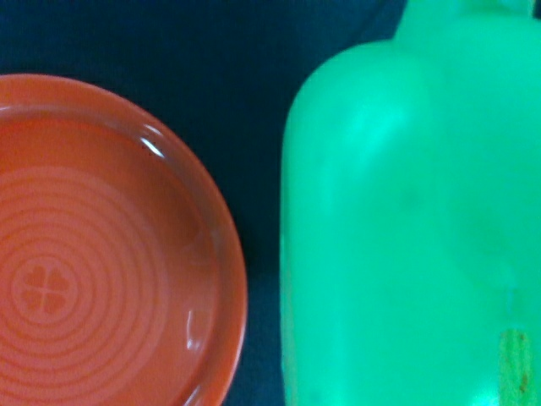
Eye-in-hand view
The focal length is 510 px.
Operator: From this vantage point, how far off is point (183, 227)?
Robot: Approx. 0.231 metres
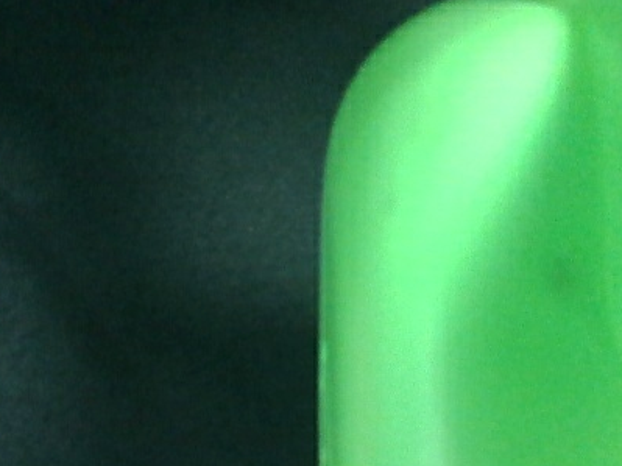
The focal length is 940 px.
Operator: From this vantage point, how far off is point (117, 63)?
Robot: Approx. 0.236 metres
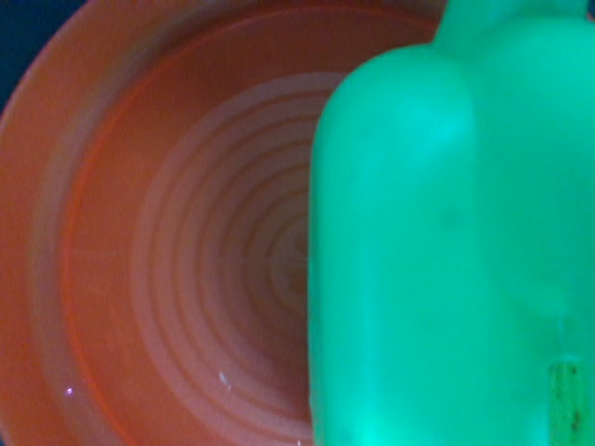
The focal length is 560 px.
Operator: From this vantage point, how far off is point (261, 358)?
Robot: Approx. 0.162 metres
